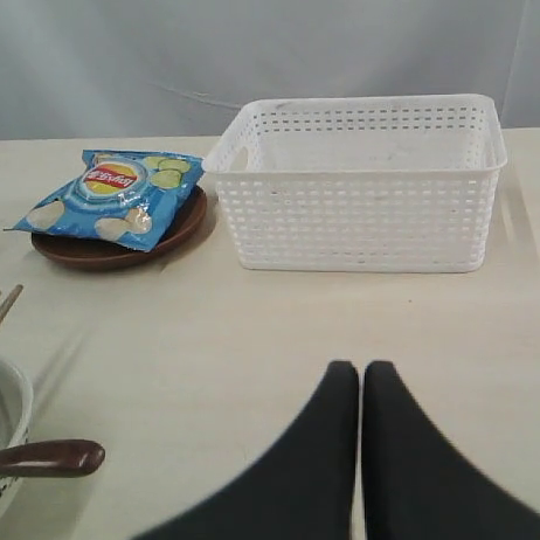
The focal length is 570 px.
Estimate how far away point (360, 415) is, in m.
0.10
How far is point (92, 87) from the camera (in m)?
1.05
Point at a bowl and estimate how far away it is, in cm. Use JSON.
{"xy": [1, 390], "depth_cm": 32.0}
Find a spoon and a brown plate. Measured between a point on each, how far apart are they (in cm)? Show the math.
Spoon: pixel (48, 458), depth ≈ 23.0 cm
Brown plate: pixel (71, 251), depth ≈ 47.9 cm
Gap in the image plane ≈ 13.7 cm
Depth gap = 47.9 - 23.0 = 24.9 cm
Distance = √(gap in the image plane² + depth gap²) = √(13.7² + 24.9²) = 28.4 cm
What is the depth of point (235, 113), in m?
1.07
